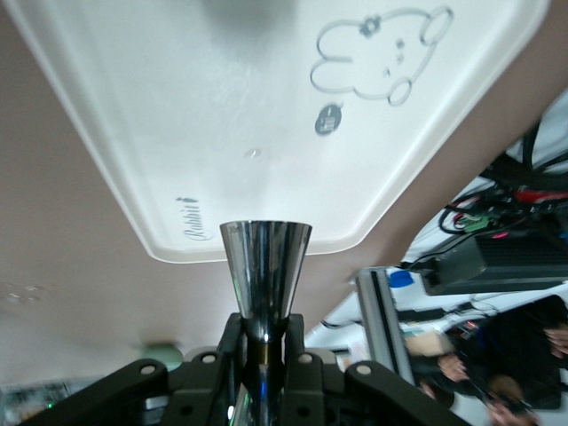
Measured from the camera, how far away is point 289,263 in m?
0.14

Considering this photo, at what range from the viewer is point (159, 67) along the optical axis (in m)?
0.17

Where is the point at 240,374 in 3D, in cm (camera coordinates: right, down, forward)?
(-1.9, 6.6, 14.2)

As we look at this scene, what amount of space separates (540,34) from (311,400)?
21.1cm

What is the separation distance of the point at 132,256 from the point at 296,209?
19.1cm

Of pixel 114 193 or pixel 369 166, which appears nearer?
pixel 114 193

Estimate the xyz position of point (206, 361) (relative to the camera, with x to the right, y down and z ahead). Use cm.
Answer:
(-2.7, 4.9, 11.7)

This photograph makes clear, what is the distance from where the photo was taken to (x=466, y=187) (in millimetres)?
331

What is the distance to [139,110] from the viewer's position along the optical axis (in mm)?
190

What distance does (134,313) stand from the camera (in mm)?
597

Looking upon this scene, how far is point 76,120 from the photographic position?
19.1 centimetres

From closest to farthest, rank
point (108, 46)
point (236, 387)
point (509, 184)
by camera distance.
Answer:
1. point (236, 387)
2. point (108, 46)
3. point (509, 184)

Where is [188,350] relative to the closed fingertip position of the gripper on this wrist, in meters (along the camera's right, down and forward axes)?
(-0.303, 0.363, 0.927)

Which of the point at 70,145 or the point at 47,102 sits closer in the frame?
the point at 47,102

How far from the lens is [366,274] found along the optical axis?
1.834 ft

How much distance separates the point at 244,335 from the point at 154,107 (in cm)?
13.0

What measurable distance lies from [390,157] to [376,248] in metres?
0.21

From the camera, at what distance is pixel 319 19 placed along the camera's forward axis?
6.11 inches

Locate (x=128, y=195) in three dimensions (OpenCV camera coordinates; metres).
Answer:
(-0.122, -0.016, 0.263)

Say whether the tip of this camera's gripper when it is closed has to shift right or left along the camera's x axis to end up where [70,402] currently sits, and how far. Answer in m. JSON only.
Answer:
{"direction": "left", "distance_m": 0.050}

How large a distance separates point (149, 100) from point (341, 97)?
0.350ft

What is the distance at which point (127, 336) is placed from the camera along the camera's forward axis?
2.559 ft

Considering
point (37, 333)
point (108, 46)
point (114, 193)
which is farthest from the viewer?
point (37, 333)

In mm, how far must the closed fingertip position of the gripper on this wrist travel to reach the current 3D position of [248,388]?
26

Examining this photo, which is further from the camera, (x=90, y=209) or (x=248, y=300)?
(x=90, y=209)

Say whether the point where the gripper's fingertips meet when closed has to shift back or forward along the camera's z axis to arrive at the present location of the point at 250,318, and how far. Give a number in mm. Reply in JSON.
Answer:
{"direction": "back", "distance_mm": 19}

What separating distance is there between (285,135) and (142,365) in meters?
0.16
